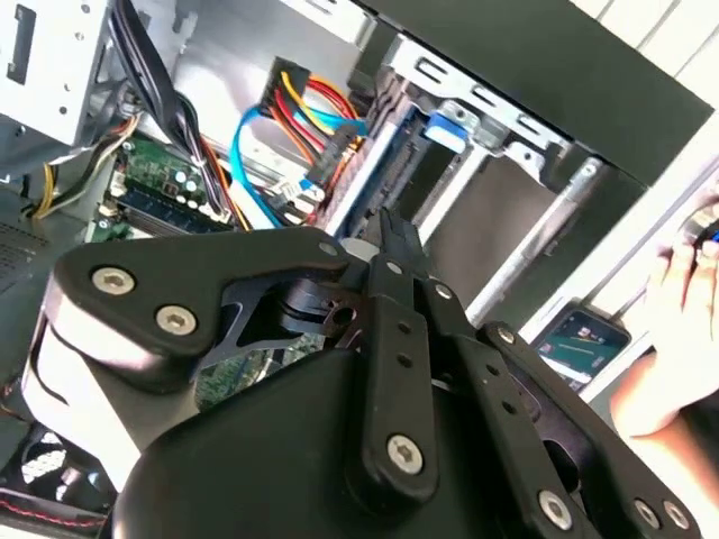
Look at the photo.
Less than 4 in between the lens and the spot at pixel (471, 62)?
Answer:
No.
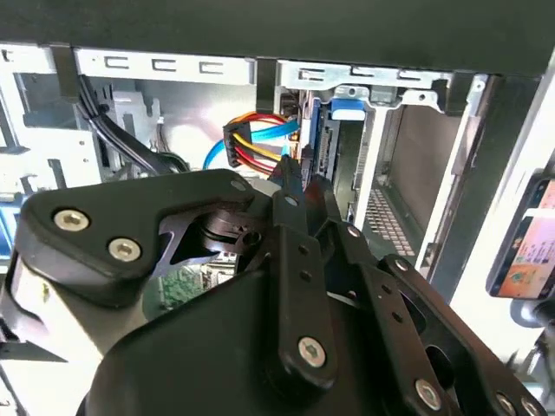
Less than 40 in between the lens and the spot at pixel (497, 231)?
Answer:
Yes.
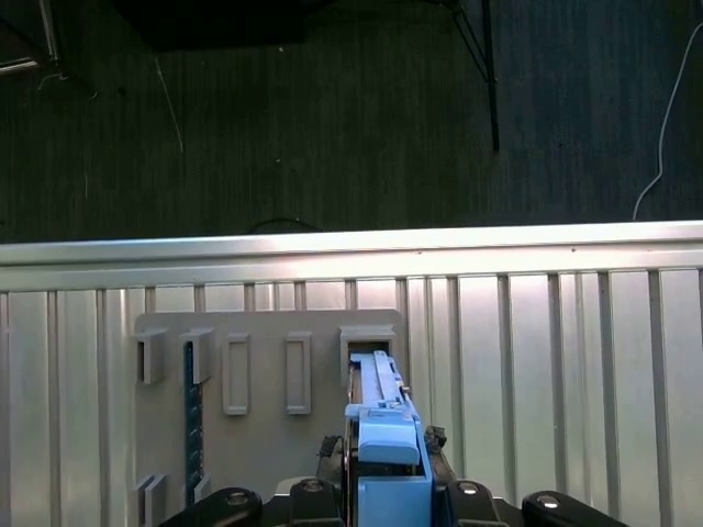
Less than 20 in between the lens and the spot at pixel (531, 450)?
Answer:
Yes.
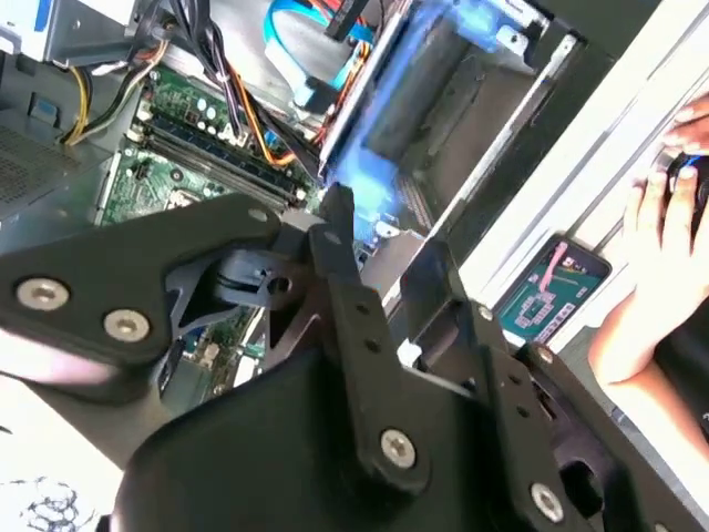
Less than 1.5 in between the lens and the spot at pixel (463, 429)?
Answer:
No.
